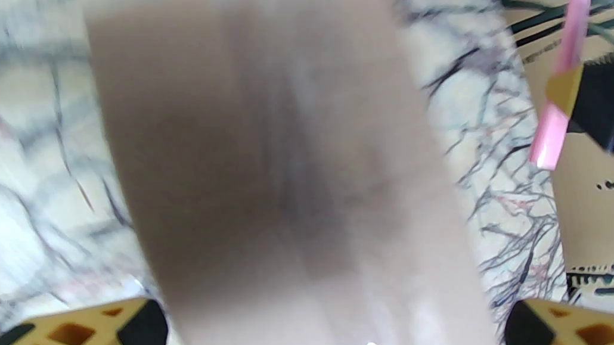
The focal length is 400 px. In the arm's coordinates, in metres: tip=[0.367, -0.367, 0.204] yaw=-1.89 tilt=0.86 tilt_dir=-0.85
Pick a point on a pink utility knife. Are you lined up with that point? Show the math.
Pink utility knife: at (554, 122)
Spot straight below the gripper: (265, 294)
Offset right in the picture ≈ 0.206 m
Offset up in the picture ≈ 0.085 m
Picture right, in the arm's axes = (cos(yaw), sin(yaw)) = (cos(-1.89), sin(-1.89)) = (-0.314, -0.949)
Picture up, in the arm's axes = (-sin(yaw), cos(yaw)) = (0.949, -0.314)
Move = offset right · picture right + offset up · picture up = 0.206 · (-0.314, -0.949) + 0.085 · (0.949, -0.314) = (0.016, -0.222) m
Goal = tip + move = (0.367, -0.367) + (0.016, -0.222) = (0.383, -0.589) m
Length of the move = √(0.016² + (-0.222)²) = 0.223 m
Lined up (within 0.02 m)? 0.223 ≥ 0.02, so no
